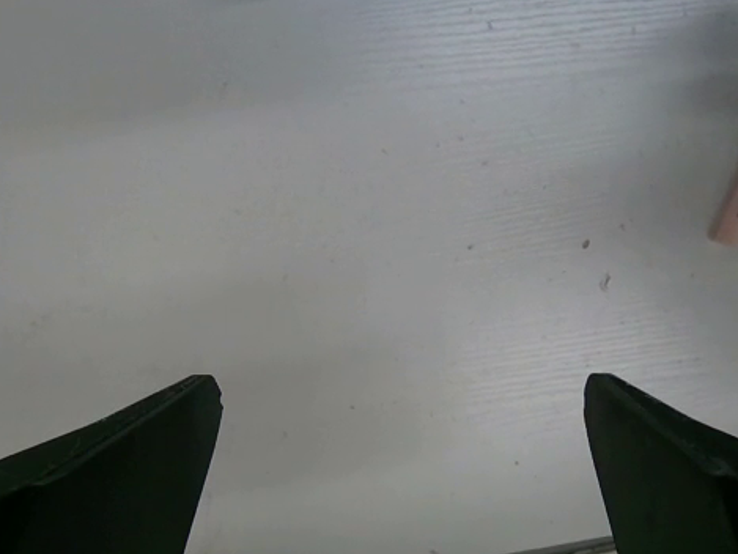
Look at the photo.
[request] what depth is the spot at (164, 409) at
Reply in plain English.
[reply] The depth at the spot at (164, 409) is 12.2 cm.
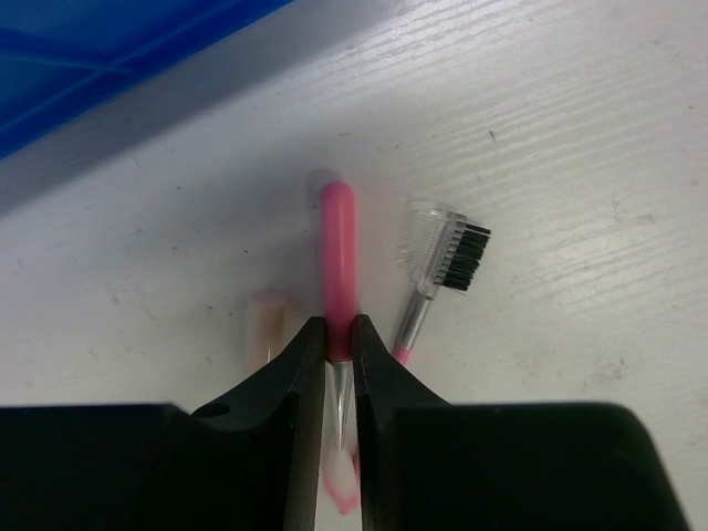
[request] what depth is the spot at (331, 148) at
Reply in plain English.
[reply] The depth at the spot at (331, 148) is 13.3 cm.
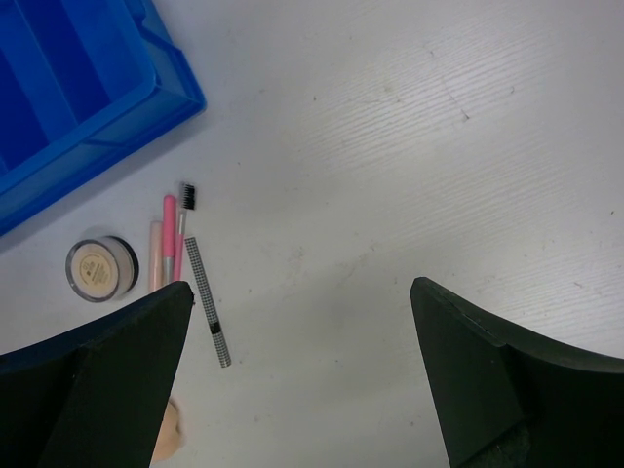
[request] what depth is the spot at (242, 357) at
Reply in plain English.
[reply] The depth at the spot at (242, 357) is 37.1 cm.
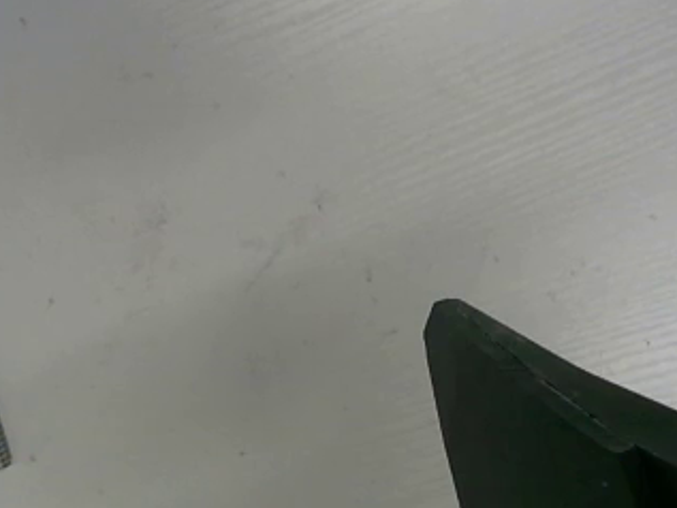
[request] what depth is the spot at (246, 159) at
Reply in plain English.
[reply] The depth at the spot at (246, 159) is 32.9 cm.
